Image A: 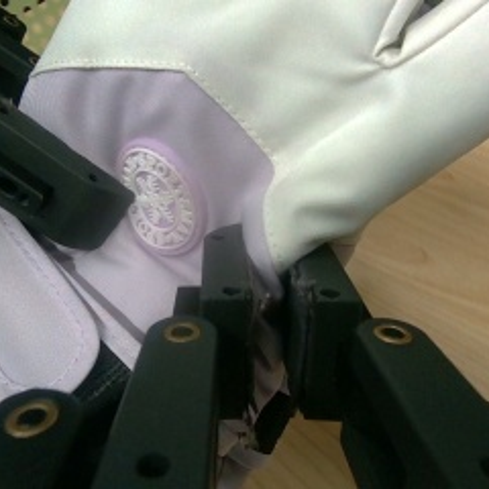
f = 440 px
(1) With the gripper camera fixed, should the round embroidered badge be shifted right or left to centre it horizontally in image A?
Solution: right
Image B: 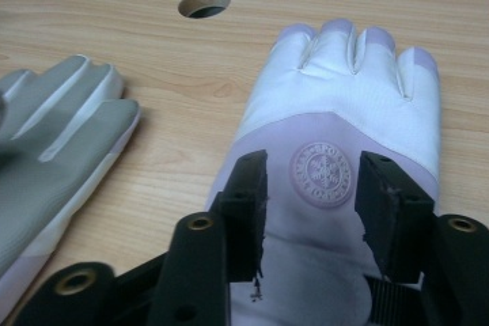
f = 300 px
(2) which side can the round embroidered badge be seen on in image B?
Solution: right
